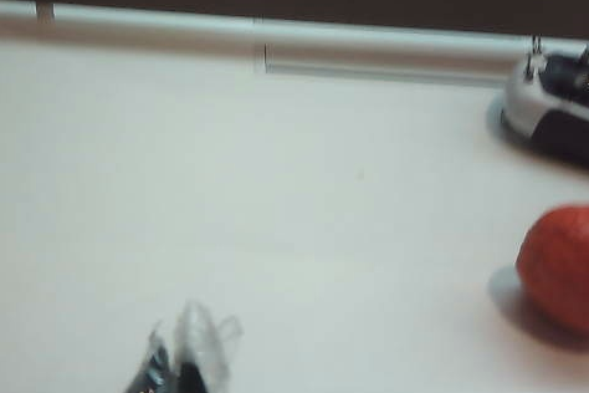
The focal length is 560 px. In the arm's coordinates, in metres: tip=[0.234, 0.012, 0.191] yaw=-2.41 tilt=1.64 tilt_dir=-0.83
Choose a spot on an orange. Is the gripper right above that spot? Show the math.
Orange: pixel (569, 268)
Spot straight below the gripper: below the image
Error right in the image: about 0.204 m
Error up in the image: about 0.189 m
Image right, in the arm's axes = (cos(yaw), sin(yaw)) = (cos(-2.41), sin(-2.41)) = (-0.744, -0.668)
Image up, in the arm's axes = (-sin(yaw), cos(yaw)) = (0.668, -0.744)
Move = error right * image right + error up * image up = 0.204 * (-0.744, -0.668) + 0.189 * (0.668, -0.744) = (-0.026, -0.277) m
Goal = tip + move = (0.234, 0.012) + (-0.026, -0.277) = (0.208, -0.265) m
Distance to move = sqrt((-0.026)^2 + (-0.277)^2) = 0.278 m
Lined up (within 0.02 m)? 0.278 >= 0.02, so no
